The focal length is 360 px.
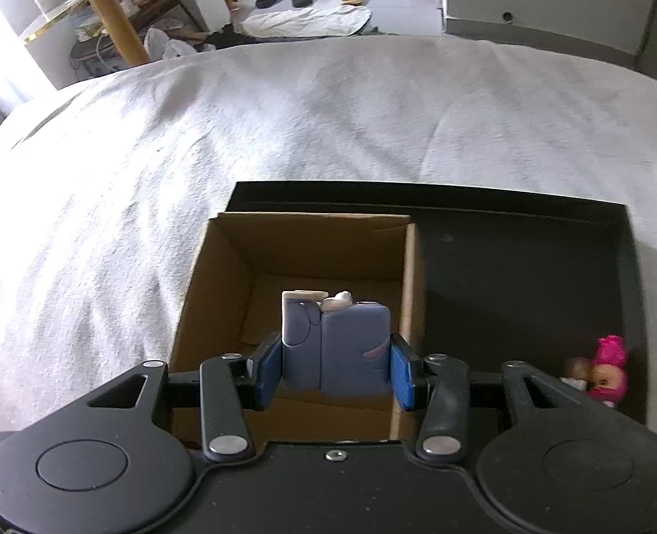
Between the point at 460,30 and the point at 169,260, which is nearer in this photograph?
the point at 169,260

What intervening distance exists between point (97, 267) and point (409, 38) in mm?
574

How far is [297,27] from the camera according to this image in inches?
53.70

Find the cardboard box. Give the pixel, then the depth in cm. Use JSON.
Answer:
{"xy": [307, 273], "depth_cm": 29.9}

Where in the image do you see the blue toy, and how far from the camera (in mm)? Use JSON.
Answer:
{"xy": [335, 345], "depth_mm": 121}

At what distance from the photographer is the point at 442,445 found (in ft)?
0.19

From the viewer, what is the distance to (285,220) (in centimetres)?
25.1

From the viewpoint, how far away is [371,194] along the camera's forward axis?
33.7 centimetres

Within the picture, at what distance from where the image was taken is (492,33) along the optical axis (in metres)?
1.13

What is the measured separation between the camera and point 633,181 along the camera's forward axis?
30.6cm

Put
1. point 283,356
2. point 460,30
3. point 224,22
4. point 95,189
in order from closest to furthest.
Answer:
point 283,356, point 95,189, point 460,30, point 224,22

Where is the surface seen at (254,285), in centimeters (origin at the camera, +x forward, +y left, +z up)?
(31.6, 6.6, -1.7)

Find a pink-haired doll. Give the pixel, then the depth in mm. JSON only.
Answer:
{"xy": [606, 371], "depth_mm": 216}

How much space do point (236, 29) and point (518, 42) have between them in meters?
1.30

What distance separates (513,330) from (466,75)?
359mm

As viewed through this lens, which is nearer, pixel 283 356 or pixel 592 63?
pixel 283 356

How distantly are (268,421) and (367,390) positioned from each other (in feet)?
0.59

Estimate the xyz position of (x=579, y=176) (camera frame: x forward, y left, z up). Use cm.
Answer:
(32.8, -28.2, 9.9)

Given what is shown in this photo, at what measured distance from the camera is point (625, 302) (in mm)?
252

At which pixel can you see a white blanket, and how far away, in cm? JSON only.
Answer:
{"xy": [276, 127], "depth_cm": 44.8}

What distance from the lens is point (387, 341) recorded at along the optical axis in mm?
120
